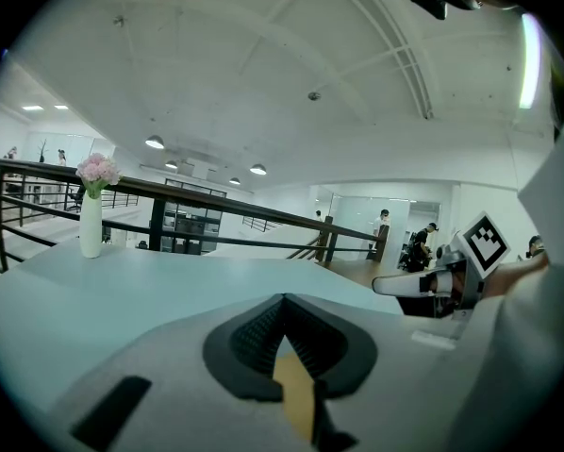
Q1. Give the depth of the spot at pixel x=325, y=125 relative to the camera. (Unit: cm) Round it. Just the number.
A1. 319

Q2. How much distance separates the camera from the spot at pixel x=406, y=173? (Unit: cm) Round it. Just the number.
A2. 210

Q3. What's the distance to the spot at pixel x=186, y=107 from the camera position? (Unit: cm) Round it. Just the number.
A3. 278

Q4. If I'm looking through this camera, how far away is the spot at pixel x=310, y=103? (Unit: cm) Round it. Just the number.
A4. 261

Q5. What's nearer the camera in this picture, the spot at pixel x=303, y=212 or the spot at pixel x=307, y=118?
A5. spot at pixel x=307, y=118

Q6. Does the spot at pixel x=333, y=245 fall at a range of less than 300 cm from the camera? True or false?
A6. True

